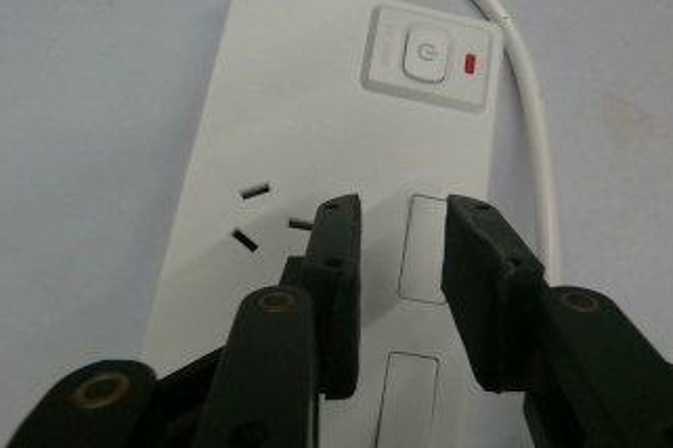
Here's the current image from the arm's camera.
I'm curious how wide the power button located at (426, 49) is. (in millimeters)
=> 14 mm
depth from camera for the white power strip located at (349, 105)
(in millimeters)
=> 134 mm
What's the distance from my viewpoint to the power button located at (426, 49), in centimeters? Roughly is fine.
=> 14 cm
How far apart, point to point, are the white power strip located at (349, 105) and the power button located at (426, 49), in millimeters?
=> 30 mm
